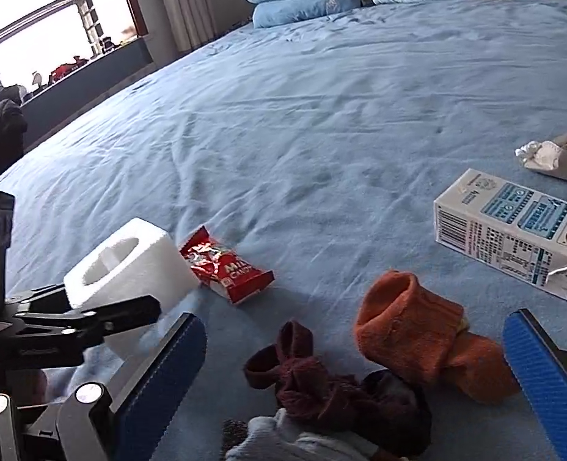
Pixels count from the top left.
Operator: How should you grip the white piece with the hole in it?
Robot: Gently, so it isn't crushed
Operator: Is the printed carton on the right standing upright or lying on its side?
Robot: Lying on its side
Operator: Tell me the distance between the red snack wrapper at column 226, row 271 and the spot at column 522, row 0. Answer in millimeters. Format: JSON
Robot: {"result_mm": 1303}
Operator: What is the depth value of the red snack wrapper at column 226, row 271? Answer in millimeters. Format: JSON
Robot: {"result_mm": 278}
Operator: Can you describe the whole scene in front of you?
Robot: A bed with a rumpled blue sheet has several small items scattered on it, including a red wrapper, a printed carton, an orange sock and some dark bunched-up fabric. A white foam piece with a hole in it is at the jaws of a black gripper on the left. A bright window and a curtain are in the background.
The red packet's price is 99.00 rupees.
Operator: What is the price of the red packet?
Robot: 99.00 rupees
